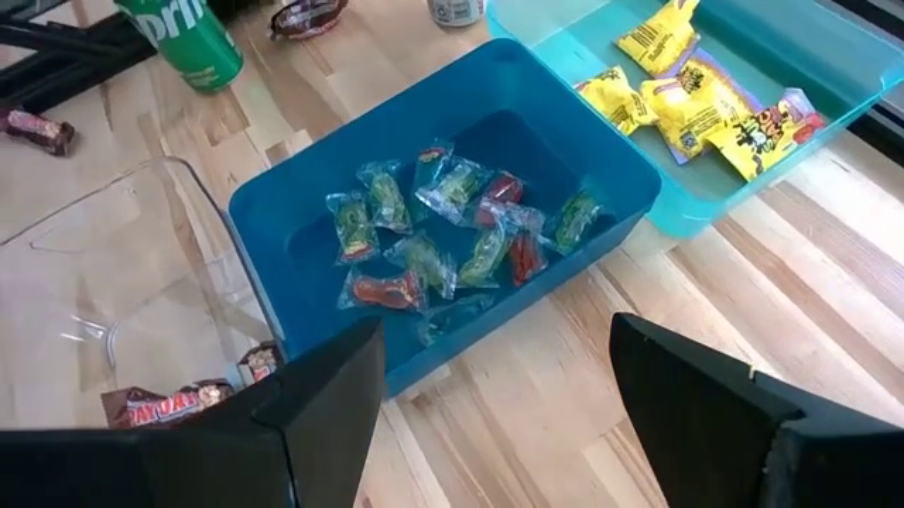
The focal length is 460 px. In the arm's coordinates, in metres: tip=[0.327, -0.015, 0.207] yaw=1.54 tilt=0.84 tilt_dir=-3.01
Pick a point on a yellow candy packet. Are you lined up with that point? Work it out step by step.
Yellow candy packet: at (608, 91)
Going straight down, the gripper lands at: (536, 429)
Gap right in the picture ≈ 0.080 m
Gap up in the picture ≈ 0.265 m
Picture right, in the arm's axes = (cos(yaw), sin(yaw)) = (cos(1.54), sin(1.54)) = (0.031, 1.000)
Picture up, in the arm's axes = (-sin(yaw), cos(yaw)) = (-1.000, 0.031)
Move = gap right × picture right + gap up × picture up = 0.080 × (0.031, 1.000) + 0.265 × (-1.000, 0.031) = (-0.263, 0.088) m
New position = tip + move = (0.327, -0.015) + (-0.263, 0.088) = (0.064, 0.073) m
Length of the move = √((-0.263)² + 0.088²) = 0.277 m
Lined up (within 0.02 m)? 0.277 ≥ 0.02, so no
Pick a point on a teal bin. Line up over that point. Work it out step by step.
Teal bin: at (783, 43)
Going straight down, the gripper lands at: (536, 429)
Gap right in the picture ≈ 0.220 m
Gap up in the picture ≈ 0.288 m
Picture right, in the arm's axes = (cos(yaw), sin(yaw)) = (cos(1.54), sin(1.54)) = (0.031, 1.000)
Picture up, in the arm's axes = (-sin(yaw), cos(yaw)) = (-1.000, 0.031)
Move = gap right × picture right + gap up × picture up = 0.220 × (0.031, 1.000) + 0.288 × (-1.000, 0.031) = (-0.281, 0.229) m
New position = tip + move = (0.327, -0.015) + (-0.281, 0.229) = (0.046, 0.214) m
Length of the move = √((-0.281)² + 0.229²) = 0.362 m
Already lined up (within 0.02 m)? 0.362 ≥ 0.02, so no
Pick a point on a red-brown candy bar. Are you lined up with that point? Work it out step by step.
Red-brown candy bar: at (139, 408)
Going straight down, the gripper lands at: (536, 429)
Gap right in the picture ≈ -0.268 m
Gap up in the picture ≈ 0.013 m
Picture right, in the arm's axes = (cos(yaw), sin(yaw)) = (cos(1.54), sin(1.54)) = (0.031, 1.000)
Picture up, in the arm's axes = (-sin(yaw), cos(yaw)) = (-1.000, 0.031)
Move = gap right × picture right + gap up × picture up = -0.268 × (0.031, 1.000) + 0.013 × (-1.000, 0.031) = (-0.021, -0.268) m
New position = tip + move = (0.327, -0.015) + (-0.021, -0.268) = (0.306, -0.283) m
Length of the move = √((-0.021)² + (-0.268)²) = 0.269 m
Lined up (within 0.02 m)? 0.269 ≥ 0.02, so no
